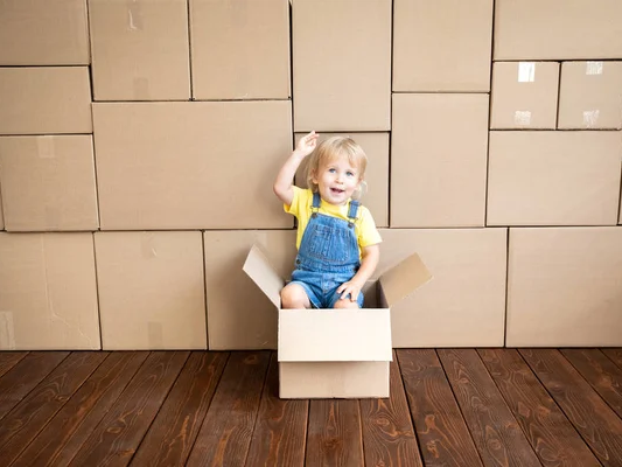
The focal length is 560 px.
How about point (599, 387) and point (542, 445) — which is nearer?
point (542, 445)

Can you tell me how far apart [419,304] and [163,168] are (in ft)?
3.22

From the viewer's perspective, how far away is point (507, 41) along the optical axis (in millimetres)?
1764

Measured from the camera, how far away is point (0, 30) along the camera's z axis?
1803 millimetres

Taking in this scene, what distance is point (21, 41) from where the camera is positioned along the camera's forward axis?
1804 mm

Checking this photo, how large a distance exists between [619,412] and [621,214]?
693mm

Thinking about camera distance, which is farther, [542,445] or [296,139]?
[296,139]

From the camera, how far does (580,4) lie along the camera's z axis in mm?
1742

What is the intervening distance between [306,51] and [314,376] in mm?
1009

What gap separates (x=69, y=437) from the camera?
1.43 metres

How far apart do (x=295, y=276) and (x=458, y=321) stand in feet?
1.97

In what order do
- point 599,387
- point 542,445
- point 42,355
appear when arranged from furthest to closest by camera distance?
1. point 42,355
2. point 599,387
3. point 542,445

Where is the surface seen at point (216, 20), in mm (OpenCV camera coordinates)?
(-300, -676, 1771)

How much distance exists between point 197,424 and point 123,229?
746 millimetres

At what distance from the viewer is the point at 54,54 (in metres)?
1.81

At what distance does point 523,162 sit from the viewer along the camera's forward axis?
1833mm

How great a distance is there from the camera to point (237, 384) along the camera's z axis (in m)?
1.71

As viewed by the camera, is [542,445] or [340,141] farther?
[340,141]

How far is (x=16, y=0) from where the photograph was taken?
179 centimetres

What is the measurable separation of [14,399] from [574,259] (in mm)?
1820

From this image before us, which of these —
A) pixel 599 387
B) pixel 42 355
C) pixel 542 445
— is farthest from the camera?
pixel 42 355

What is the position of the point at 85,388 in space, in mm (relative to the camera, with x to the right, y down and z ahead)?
(-680, 467, 1697)

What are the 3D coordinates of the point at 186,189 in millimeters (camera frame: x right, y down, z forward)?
(-417, -146, 1866)
